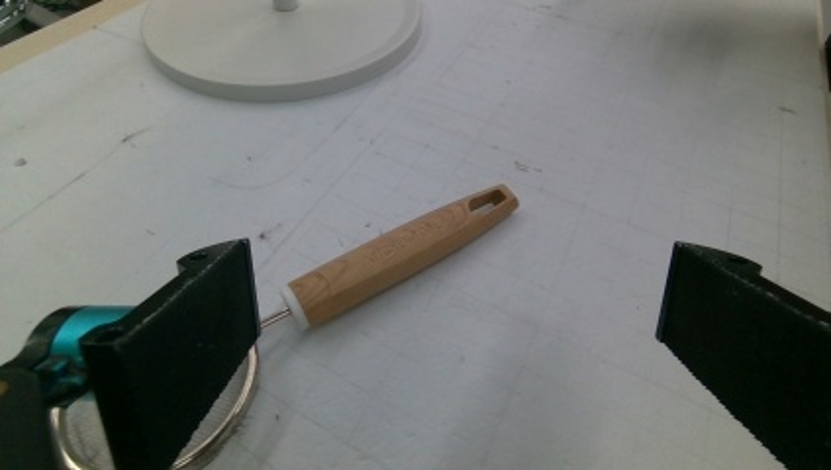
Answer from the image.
At which pixel can you see a handle, and how far away, in cm?
Answer: column 400, row 253, 18.6 cm
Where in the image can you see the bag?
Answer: no bag in view
